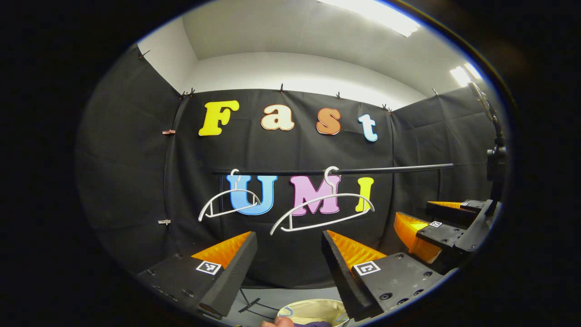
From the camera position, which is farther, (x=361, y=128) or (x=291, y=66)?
(x=291, y=66)

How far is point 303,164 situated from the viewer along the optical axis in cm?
96.6

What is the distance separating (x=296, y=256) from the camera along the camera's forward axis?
85.3 cm

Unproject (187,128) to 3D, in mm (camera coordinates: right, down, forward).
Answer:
(-790, -324, 882)

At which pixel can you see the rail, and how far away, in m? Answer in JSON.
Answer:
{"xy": [335, 172], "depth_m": 0.402}

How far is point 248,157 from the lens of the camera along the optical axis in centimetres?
93.6

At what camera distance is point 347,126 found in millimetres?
1048

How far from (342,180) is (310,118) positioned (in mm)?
555

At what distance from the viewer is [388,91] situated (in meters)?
1.512

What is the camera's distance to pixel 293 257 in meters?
0.849

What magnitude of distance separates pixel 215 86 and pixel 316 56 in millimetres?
1442

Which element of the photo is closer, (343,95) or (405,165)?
(405,165)

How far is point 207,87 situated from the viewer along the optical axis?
3.962 ft

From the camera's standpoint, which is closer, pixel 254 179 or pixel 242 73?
pixel 254 179

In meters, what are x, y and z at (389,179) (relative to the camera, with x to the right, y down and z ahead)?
(0.836, 0.136, 1.016)

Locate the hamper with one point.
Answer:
(313, 309)

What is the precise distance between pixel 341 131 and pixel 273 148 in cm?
53.6

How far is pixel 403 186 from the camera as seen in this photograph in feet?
3.223

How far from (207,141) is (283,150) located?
56.0cm
